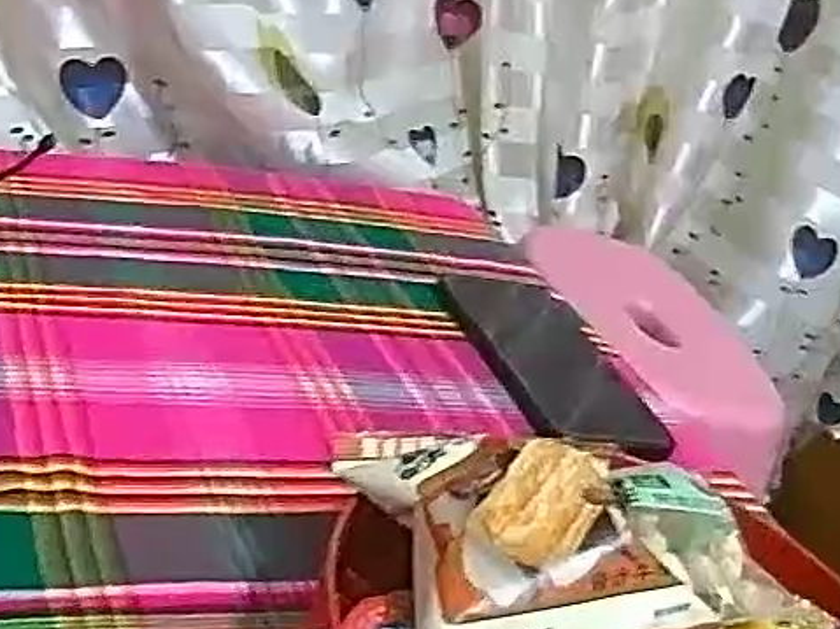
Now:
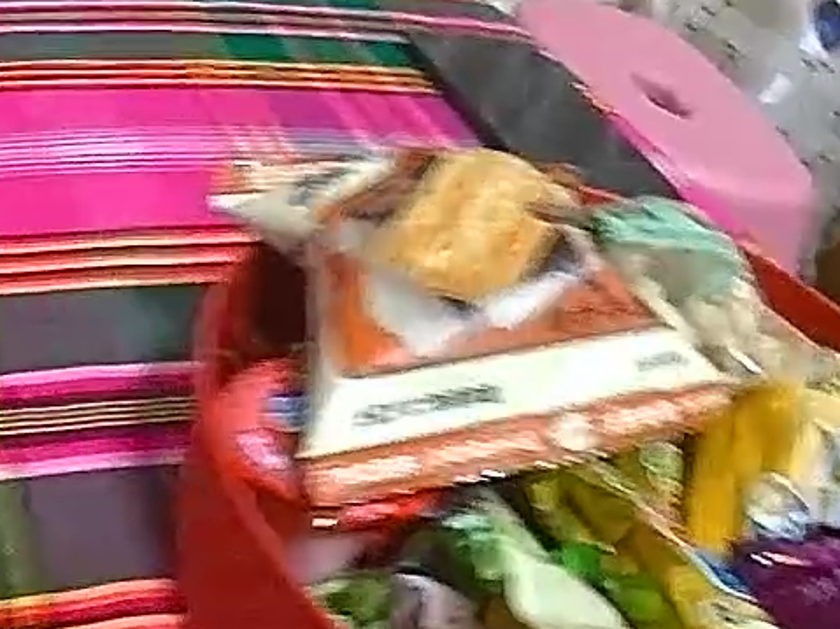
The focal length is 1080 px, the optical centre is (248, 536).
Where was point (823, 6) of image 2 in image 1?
[800, 235]
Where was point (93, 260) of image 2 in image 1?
[195, 486]
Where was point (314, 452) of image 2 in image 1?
out of view
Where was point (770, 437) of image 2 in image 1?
out of view
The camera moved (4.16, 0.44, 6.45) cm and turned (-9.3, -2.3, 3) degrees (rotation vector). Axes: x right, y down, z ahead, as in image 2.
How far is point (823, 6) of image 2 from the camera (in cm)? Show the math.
In image 1: (800, 235)
Lens distortion: too large to triangulate
Depth by eye ≈ 72.9 cm
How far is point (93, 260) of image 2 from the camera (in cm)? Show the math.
In image 1: (195, 486)
Lens distortion: too large to triangulate
Depth by eye ≈ 32.7 cm
